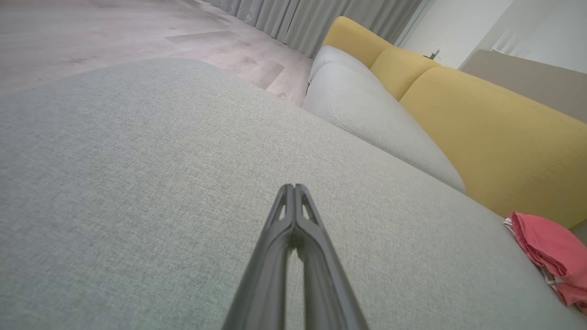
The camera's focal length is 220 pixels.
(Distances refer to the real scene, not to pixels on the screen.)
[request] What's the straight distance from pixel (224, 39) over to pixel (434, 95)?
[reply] 6.0 feet
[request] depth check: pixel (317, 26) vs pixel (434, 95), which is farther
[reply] Pixel (317, 26)
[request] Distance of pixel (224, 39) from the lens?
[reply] 6.6 feet
